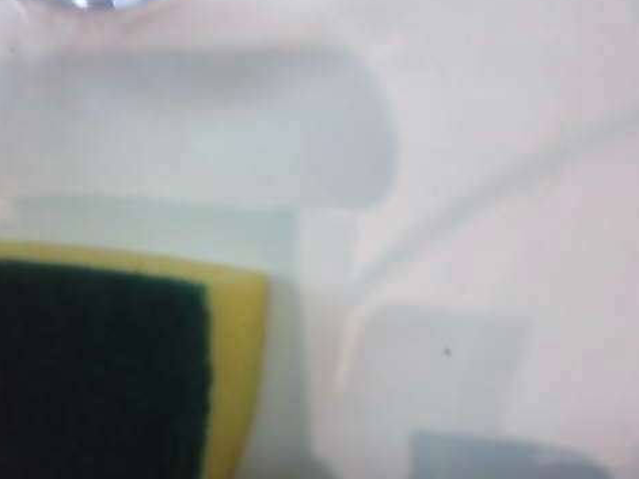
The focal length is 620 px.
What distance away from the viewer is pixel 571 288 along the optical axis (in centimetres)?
10.0

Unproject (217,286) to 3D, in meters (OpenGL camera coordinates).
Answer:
(-0.015, -0.007, -0.090)

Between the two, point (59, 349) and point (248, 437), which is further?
point (248, 437)

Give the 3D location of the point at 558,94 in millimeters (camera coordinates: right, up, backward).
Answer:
(38, 23, -100)

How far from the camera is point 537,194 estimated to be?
101 mm

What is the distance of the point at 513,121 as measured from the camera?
0.102 m

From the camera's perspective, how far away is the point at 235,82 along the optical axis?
0.114 m

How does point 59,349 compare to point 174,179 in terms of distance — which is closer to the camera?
point 59,349

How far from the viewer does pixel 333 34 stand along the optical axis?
0.358ft

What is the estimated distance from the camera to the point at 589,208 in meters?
0.099

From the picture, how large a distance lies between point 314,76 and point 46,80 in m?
0.055

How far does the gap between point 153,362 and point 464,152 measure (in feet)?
0.197

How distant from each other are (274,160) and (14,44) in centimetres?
6.0

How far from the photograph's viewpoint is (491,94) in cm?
10.2

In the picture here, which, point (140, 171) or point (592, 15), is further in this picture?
point (140, 171)

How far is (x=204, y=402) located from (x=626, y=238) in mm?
70

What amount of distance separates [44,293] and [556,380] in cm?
8.2

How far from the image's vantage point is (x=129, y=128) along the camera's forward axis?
0.120m

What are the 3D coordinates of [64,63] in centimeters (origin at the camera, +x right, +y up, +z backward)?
(-5.0, 3.4, -12.3)

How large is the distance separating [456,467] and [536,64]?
2.72 inches

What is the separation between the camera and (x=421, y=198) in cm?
10.6
